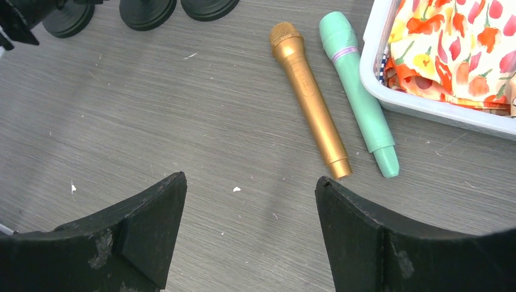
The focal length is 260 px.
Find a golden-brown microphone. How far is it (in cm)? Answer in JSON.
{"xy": [287, 42], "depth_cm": 36.0}
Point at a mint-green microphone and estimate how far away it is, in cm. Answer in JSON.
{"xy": [336, 30], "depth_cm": 35.1}
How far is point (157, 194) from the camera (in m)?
0.111
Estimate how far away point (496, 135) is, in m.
0.302
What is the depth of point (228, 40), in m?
0.434
